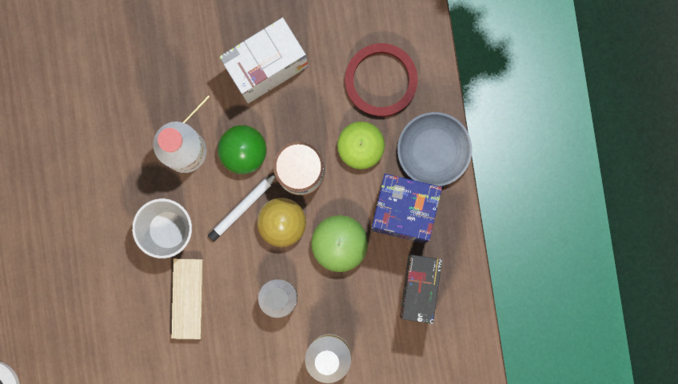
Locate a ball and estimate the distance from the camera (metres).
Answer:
(241, 150), 2.778 metres

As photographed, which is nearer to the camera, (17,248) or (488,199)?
(17,248)

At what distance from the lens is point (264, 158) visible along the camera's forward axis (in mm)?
2804

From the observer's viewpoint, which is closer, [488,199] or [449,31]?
[449,31]

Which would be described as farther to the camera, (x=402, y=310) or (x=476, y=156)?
(x=476, y=156)

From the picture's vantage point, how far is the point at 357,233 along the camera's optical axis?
2.778m

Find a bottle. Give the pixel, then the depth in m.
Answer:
[277,298], 2.725 m

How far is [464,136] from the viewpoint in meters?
2.824

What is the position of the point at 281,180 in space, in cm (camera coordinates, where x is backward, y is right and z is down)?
(-272.1, -7.6, -1.5)

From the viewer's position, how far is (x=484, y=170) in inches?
142.36

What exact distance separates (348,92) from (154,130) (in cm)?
27.3

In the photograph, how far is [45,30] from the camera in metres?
2.854

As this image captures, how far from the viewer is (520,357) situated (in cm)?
360.2

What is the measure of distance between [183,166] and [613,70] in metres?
0.848

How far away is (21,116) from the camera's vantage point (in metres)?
2.850

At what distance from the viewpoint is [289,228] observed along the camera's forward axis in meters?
2.777

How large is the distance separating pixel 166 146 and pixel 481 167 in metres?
1.105

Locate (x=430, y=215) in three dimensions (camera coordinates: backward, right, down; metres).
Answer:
(-2.640, 0.117, 0.030)

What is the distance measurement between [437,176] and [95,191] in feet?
1.541
